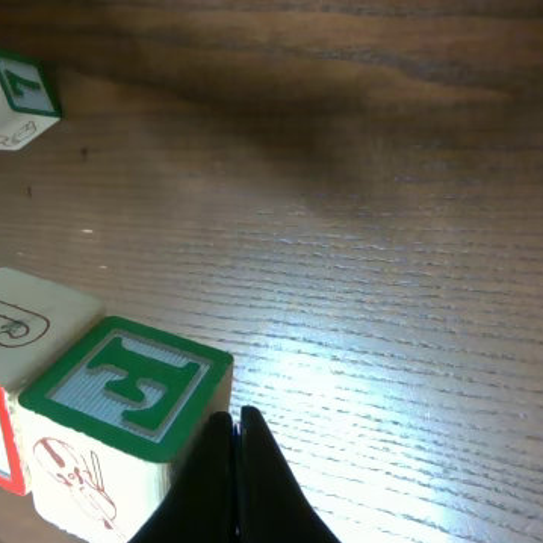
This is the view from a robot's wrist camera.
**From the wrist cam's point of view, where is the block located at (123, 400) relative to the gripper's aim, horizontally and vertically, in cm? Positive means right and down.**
[-1.7, -1.4]

